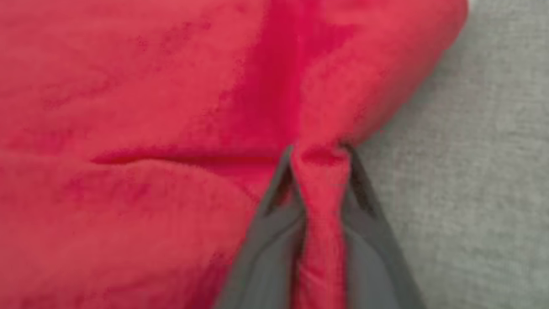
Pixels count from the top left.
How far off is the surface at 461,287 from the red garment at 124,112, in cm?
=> 8.6cm
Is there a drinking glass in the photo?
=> No, there is no drinking glass in view.
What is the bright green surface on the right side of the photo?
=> The surface on the right is grey rather than bright green, and it looks like woven fabric.
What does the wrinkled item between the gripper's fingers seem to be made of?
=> It seems to be made of soft fabric.
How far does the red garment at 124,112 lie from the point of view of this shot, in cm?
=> 10.3cm
